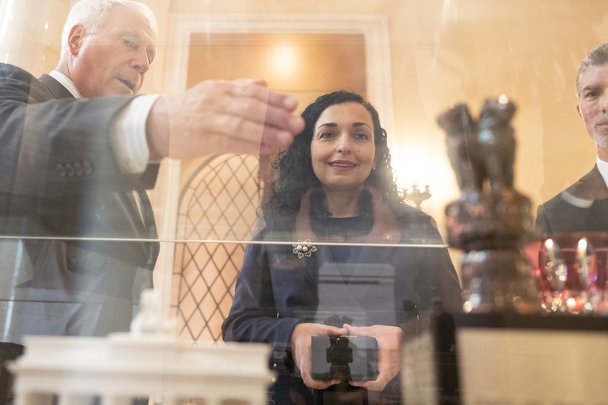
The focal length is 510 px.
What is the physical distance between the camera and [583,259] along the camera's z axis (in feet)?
1.19

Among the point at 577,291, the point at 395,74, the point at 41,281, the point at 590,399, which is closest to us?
the point at 590,399

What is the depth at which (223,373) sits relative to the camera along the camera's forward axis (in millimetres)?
392

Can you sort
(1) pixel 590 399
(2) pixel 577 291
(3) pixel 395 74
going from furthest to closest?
(3) pixel 395 74 > (2) pixel 577 291 > (1) pixel 590 399

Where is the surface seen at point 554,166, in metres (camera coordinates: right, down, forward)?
(0.24, -0.03, 0.52)

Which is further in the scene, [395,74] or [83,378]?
[395,74]

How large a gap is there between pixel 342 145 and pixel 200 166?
0.13 metres

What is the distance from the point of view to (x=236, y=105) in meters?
0.47

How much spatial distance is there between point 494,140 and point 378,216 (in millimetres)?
167

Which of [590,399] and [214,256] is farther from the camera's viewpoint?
[214,256]

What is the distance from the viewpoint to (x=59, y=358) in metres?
0.40

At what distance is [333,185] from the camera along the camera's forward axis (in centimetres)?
49

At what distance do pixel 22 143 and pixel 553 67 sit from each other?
21.0 inches

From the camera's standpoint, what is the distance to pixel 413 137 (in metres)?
0.50

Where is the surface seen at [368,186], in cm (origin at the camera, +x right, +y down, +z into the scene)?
(6, -2, 49)

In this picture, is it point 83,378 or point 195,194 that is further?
point 195,194

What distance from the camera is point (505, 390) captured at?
289 millimetres

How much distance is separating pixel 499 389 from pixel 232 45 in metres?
0.40

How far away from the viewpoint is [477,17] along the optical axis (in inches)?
21.2

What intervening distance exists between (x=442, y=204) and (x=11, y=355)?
1.31 ft

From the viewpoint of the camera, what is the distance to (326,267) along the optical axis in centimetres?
46

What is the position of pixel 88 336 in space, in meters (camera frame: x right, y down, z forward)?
(-0.18, 0.11, 0.41)

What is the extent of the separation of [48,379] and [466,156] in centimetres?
36
